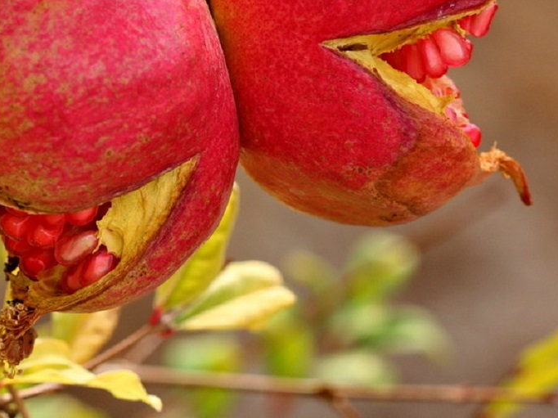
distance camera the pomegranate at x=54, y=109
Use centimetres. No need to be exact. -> 30 cm.
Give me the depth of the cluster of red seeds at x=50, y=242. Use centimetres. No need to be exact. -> 33 cm.
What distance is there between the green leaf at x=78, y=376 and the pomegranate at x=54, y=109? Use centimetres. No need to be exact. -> 8 cm.
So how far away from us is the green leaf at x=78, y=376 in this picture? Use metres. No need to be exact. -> 0.35 m.
